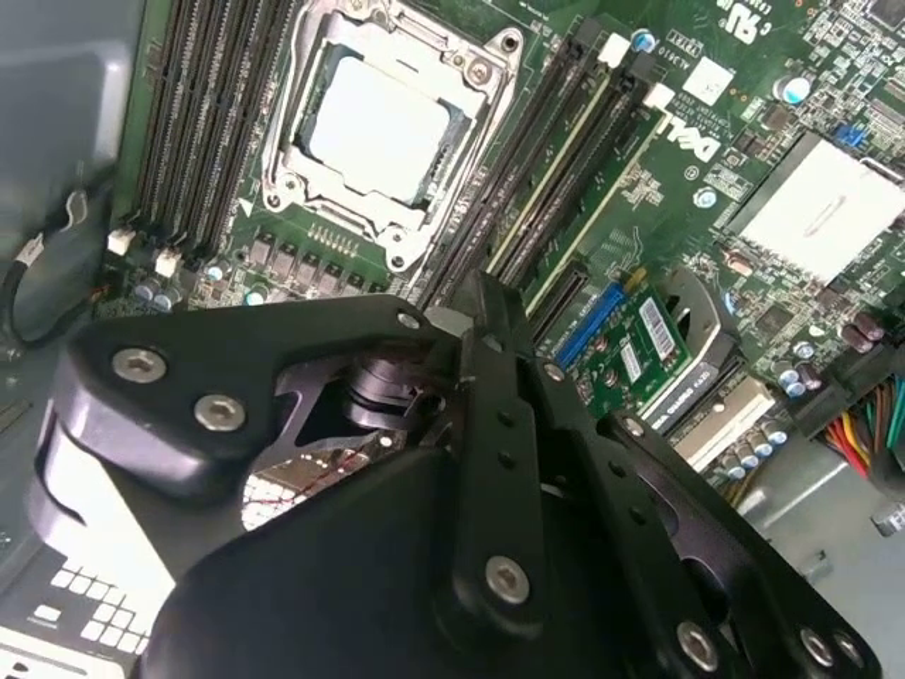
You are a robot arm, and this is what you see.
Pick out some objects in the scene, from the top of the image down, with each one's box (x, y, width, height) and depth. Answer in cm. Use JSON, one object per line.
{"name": "green motherboard", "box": [99, 0, 806, 416], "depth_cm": 20.6}
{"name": "black RAM slot", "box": [133, 0, 65, 221], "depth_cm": 20.2}
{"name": "black RAM slot", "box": [198, 0, 99, 256], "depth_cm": 19.2}
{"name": "black RAM slot", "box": [420, 23, 180, 284], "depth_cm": 19.8}
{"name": "black RAM slot", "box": [499, 79, 150, 207], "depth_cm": 19.7}
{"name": "cylindrical capacitor", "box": [205, 257, 27, 25], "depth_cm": 24.0}
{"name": "black RAM slot", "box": [530, 260, 60, 87], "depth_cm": 22.6}
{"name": "cylindrical capacitor", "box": [133, 279, 28, 24], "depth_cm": 24.8}
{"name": "blue expansion slot", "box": [556, 283, 69, 86], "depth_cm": 23.2}
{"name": "cylindrical capacitor", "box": [243, 284, 26, 22], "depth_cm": 24.6}
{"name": "cylindrical capacitor", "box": [153, 287, 29, 26], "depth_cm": 25.0}
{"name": "cylindrical capacitor", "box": [853, 311, 32, 31], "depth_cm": 22.8}
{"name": "cylindrical capacitor", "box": [840, 324, 34, 30], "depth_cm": 23.5}
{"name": "cylindrical capacitor", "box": [772, 361, 28, 28], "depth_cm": 24.5}
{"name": "cylindrical capacitor", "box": [796, 362, 27, 28], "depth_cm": 24.3}
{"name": "multicolored wire bundle", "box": [824, 376, 81, 105], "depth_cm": 22.6}
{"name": "cylindrical capacitor", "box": [759, 420, 29, 27], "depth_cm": 26.3}
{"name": "cylindrical capacitor", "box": [745, 430, 28, 28], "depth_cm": 26.8}
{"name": "cylindrical capacitor", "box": [735, 443, 24, 27], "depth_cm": 27.1}
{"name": "cylindrical capacitor", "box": [721, 454, 26, 26], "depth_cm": 27.8}

